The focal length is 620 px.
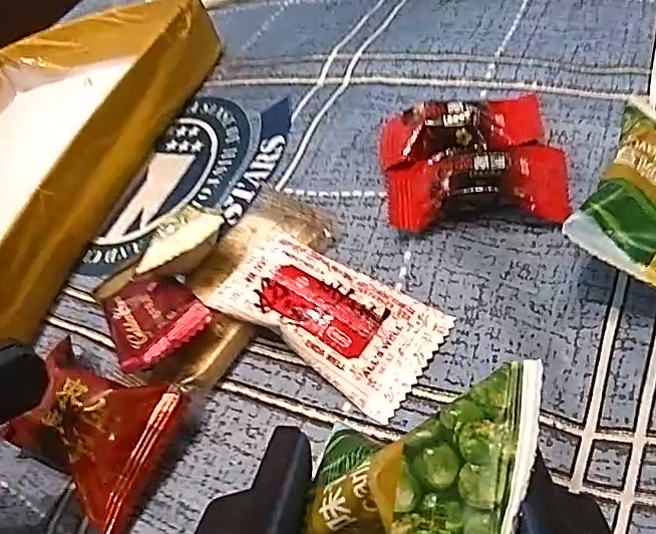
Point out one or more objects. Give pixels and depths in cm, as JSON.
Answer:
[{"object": "green pea packet", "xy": [440, 510], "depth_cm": 9.5}, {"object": "gold-edged box", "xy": [109, 169], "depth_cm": 27.8}, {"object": "orange-red snack packet", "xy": [109, 440], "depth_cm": 17.8}]

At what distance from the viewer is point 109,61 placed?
390 millimetres

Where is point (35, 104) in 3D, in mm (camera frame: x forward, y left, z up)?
(415, 221, 120)

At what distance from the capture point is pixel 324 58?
0.977 feet

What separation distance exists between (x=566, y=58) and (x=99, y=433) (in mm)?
230

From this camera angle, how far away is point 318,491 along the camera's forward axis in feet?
0.350

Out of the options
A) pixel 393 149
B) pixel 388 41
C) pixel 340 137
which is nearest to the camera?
pixel 393 149

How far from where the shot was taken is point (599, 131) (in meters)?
0.206

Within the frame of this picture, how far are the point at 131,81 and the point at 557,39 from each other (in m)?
0.203

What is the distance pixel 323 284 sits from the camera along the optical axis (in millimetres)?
190

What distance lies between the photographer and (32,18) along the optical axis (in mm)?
1225

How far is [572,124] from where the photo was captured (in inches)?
8.38

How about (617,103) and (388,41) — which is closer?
(617,103)

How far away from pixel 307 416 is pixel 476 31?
197 millimetres

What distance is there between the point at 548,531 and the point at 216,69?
1.027 feet

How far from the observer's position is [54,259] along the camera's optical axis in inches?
10.02

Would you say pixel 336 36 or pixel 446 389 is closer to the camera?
pixel 446 389

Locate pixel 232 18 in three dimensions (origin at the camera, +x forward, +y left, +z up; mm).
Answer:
(378, 65, 161)
